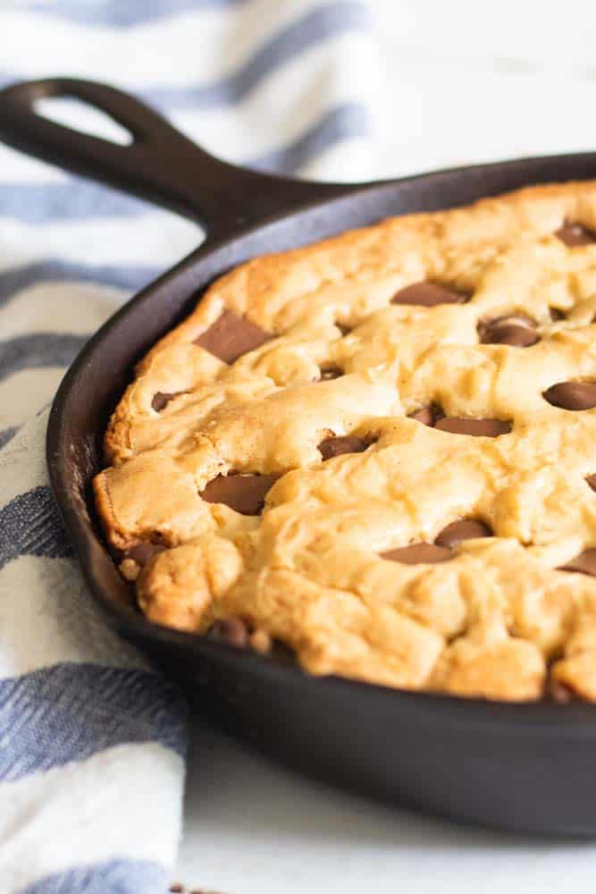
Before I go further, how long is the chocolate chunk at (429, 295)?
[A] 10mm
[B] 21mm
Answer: B
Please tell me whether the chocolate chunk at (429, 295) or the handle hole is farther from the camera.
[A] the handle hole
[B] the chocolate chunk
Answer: A
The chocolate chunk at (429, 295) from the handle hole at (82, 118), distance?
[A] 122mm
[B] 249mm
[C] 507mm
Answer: B
